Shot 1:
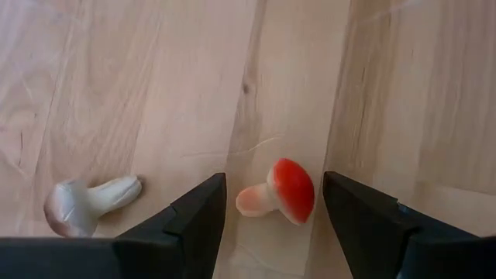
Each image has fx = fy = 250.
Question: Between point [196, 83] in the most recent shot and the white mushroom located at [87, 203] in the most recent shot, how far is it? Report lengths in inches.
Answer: 2.9 inches.

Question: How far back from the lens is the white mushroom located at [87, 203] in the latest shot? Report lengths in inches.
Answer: 4.2 inches.

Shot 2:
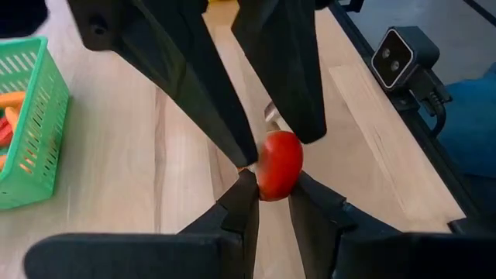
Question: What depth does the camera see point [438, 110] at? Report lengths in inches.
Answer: 8.3 inches.

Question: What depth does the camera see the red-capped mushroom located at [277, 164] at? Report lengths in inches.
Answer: 3.4 inches.

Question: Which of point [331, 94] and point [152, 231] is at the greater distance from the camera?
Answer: Point [331, 94].

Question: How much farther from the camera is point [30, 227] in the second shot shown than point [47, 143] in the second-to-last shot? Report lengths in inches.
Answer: 2.6 inches.

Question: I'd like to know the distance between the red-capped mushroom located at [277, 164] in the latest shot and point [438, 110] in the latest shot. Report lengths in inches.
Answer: 7.7 inches.

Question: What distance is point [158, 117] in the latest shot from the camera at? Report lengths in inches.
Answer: 9.6 inches.

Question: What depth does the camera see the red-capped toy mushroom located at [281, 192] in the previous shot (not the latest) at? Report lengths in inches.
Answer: 4.2 inches.

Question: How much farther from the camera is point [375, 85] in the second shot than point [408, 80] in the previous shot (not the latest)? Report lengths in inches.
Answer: 5.2 inches.

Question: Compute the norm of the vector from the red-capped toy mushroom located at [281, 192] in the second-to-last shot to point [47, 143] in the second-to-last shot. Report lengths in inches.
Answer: 4.7 inches.

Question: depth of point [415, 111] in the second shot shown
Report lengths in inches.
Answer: 9.4 inches.

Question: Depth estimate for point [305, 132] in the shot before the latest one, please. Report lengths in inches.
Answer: 4.9 inches.

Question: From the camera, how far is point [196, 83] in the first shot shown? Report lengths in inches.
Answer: 5.0 inches.

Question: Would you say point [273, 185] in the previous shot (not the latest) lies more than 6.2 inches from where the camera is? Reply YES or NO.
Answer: NO.

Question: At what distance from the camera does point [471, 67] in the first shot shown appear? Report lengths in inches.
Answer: 5.0 inches.

